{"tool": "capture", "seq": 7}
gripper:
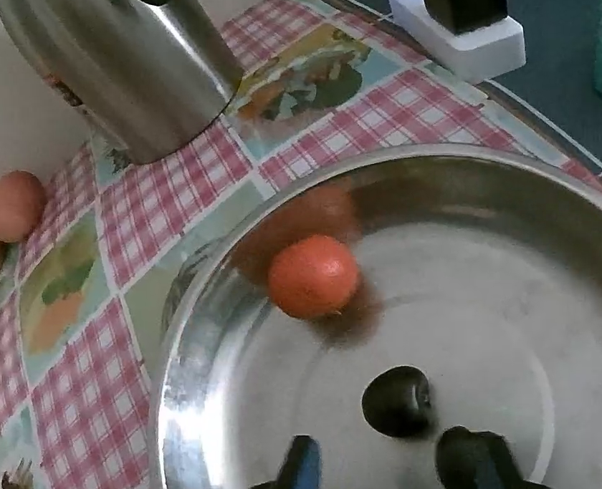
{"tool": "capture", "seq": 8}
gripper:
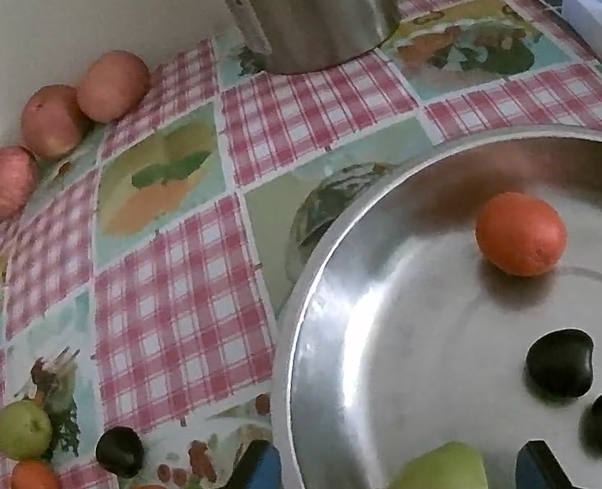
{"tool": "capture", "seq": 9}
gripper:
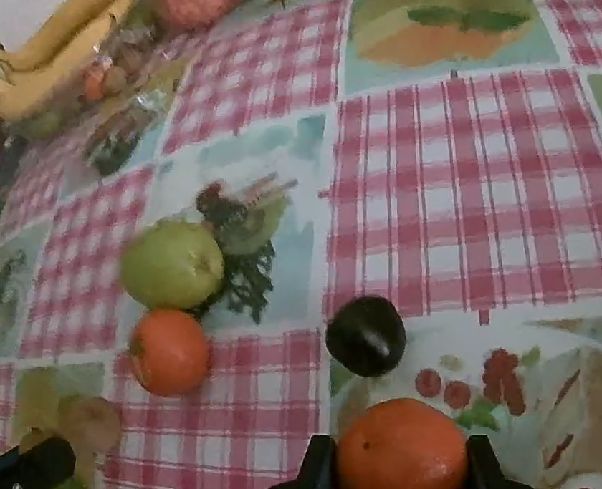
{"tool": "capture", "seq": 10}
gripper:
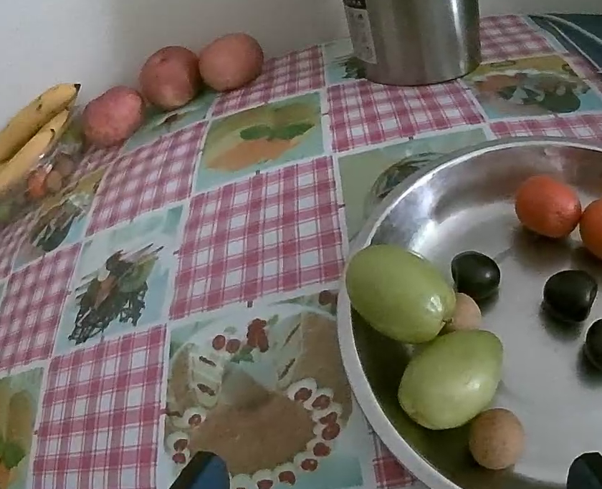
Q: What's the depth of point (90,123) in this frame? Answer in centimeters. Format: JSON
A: {"result_cm": 48.2}
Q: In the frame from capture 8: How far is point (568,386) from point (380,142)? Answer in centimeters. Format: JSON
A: {"result_cm": 17.2}
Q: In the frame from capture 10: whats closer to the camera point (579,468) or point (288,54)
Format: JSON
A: {"result": "point (579,468)"}
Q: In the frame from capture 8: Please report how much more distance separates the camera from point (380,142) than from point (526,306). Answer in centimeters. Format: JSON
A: {"result_cm": 7.9}
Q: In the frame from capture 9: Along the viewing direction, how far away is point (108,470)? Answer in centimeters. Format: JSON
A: {"result_cm": 18.6}
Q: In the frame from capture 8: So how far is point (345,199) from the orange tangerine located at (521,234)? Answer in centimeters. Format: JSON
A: {"result_cm": 10.5}
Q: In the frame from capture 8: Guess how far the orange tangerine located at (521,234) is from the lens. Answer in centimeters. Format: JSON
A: {"result_cm": 16.0}
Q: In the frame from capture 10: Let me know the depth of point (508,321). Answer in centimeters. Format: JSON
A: {"result_cm": 20.8}
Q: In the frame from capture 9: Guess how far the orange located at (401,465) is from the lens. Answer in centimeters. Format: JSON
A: {"result_cm": 9.2}
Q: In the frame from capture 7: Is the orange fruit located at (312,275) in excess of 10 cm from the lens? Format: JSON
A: {"result": true}
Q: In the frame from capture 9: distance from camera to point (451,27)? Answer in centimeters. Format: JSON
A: {"result_cm": 22.2}
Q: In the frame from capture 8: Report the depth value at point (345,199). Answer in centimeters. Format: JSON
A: {"result_cm": 24.2}
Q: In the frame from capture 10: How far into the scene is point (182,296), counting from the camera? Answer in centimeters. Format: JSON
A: {"result_cm": 29.5}
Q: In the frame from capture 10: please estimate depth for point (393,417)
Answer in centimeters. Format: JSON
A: {"result_cm": 16.6}
